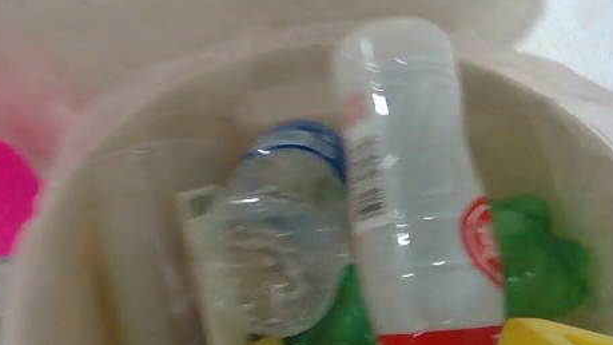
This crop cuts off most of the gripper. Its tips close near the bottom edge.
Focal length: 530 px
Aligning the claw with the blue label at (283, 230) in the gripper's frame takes 0.018m to the right and 0.053m down.
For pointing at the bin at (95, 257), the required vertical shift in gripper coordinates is down.
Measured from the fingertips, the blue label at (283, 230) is 0.127m away.
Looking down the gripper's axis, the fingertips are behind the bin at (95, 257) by 0.157m.
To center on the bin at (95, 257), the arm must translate left.
